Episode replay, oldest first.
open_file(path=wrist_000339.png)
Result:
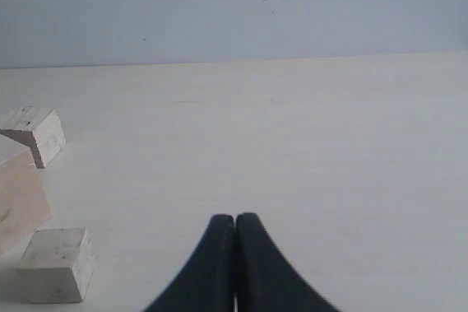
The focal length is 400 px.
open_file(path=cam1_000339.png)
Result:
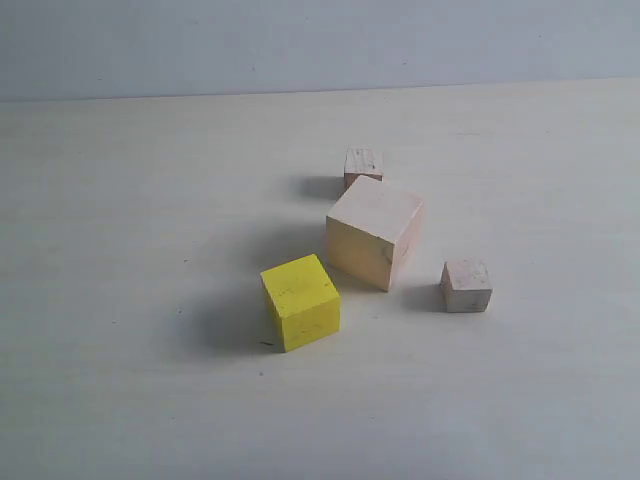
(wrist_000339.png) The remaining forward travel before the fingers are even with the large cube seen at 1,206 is 7.7 inches.
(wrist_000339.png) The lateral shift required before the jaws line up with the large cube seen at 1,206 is 7.4 inches to the left.
